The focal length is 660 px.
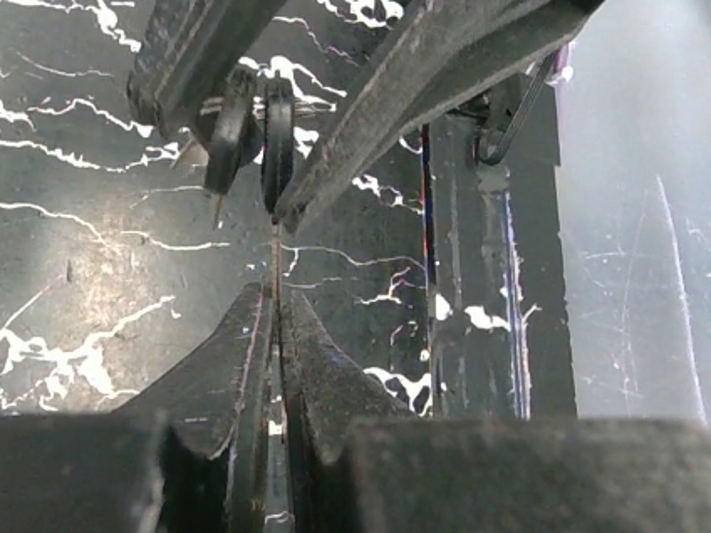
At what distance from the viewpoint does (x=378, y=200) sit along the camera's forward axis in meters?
0.379

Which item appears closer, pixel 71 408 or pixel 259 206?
pixel 71 408

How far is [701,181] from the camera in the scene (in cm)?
62.3

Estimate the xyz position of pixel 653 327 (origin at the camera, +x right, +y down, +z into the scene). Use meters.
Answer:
(0.225, 0.046, 0.530)

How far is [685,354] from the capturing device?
55.0 centimetres

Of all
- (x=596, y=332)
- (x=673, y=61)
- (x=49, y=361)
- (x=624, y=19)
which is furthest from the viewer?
(x=673, y=61)

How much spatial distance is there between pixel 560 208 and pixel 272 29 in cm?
24.7

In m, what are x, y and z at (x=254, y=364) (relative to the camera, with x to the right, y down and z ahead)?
(-0.015, 0.015, 0.099)

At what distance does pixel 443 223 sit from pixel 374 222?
0.053 meters

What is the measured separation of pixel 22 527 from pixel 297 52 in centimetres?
35.6

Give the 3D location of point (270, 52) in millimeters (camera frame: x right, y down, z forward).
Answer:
(-46, -116, 348)

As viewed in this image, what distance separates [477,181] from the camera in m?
0.433

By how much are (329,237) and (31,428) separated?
321 millimetres

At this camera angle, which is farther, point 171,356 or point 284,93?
point 171,356

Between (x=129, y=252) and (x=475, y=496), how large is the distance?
0.273 m

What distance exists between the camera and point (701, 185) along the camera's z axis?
2.039ft

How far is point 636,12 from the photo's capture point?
1.990ft

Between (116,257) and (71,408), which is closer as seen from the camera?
(71,408)

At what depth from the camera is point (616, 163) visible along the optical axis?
54.0 centimetres

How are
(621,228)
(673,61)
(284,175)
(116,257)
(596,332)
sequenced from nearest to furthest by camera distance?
(284,175) < (116,257) < (596,332) < (621,228) < (673,61)

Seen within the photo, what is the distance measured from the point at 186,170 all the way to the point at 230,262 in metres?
0.049

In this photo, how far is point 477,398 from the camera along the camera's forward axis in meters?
0.400

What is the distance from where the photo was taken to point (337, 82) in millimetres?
374
